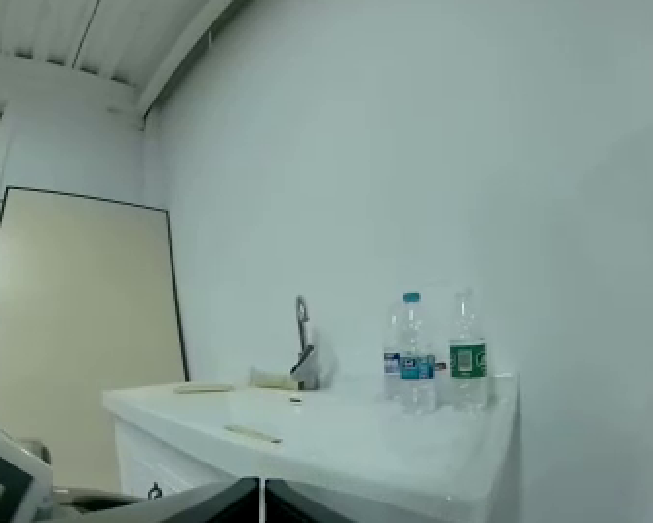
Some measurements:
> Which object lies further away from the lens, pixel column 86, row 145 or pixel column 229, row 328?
Pixel column 86, row 145
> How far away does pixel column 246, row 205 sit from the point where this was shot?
Approximately 1144 millimetres
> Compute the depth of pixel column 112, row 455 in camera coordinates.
Approximately 869 millimetres
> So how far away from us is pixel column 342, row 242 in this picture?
Approximately 852 millimetres
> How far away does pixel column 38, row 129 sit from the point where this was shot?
Approximately 1387 millimetres
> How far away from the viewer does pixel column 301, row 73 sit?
Approximately 1054 millimetres
